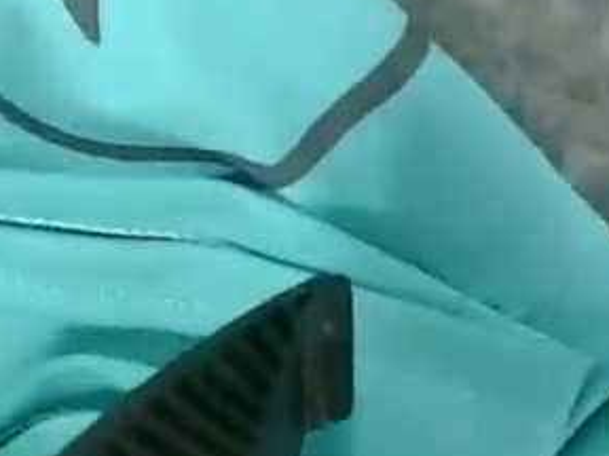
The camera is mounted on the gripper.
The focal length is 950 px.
distance from camera to point (178, 376)? I need it in inches. Number only. Answer: 4.3
is point (15, 332) behind point (254, 406) depth-wise
Answer yes or no. Answer: yes
How far away from the viewer does point (144, 338) sit? I need it in inches. Number only. Answer: 5.6
Point (362, 290) is how far from the camera? I need it in inches. Number only. Answer: 5.3
If I'm looking through this camera, how far away is point (3, 62)? I need it in inches. Number only. Answer: 5.1
What's the distance to point (571, 275) from the camera position? I need it in inches. Number only. Answer: 5.1
